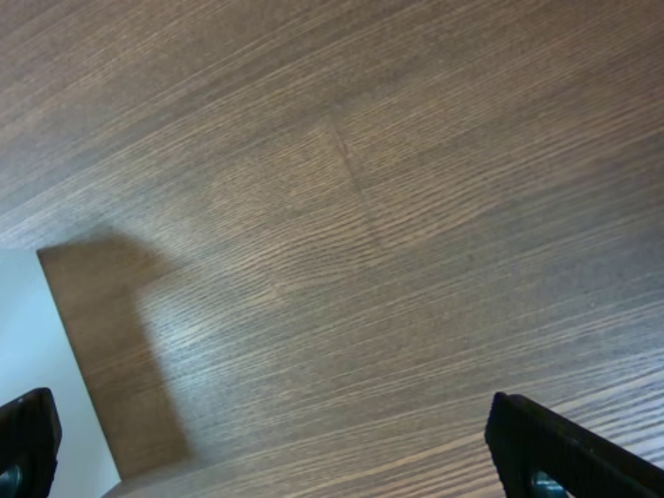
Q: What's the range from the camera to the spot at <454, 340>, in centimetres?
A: 29 centimetres
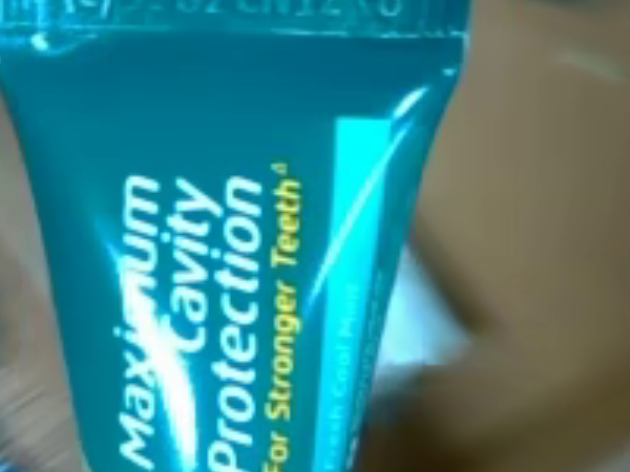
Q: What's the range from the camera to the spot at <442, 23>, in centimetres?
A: 7 centimetres
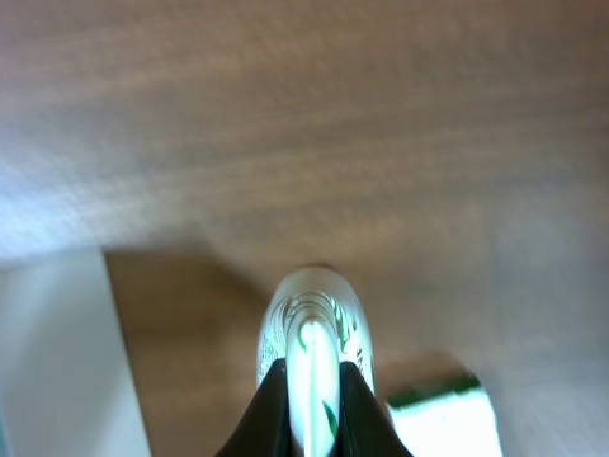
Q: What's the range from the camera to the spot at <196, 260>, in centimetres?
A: 26 centimetres
